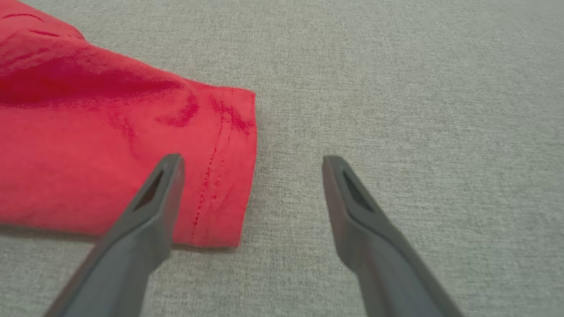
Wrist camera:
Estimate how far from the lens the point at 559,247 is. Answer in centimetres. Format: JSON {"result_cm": 16}
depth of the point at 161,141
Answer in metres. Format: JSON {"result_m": 0.15}
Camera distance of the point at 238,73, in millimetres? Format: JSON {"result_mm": 216}
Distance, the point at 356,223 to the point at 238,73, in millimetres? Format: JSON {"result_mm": 154}
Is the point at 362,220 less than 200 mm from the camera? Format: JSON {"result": true}
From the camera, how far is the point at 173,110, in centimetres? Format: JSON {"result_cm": 16}
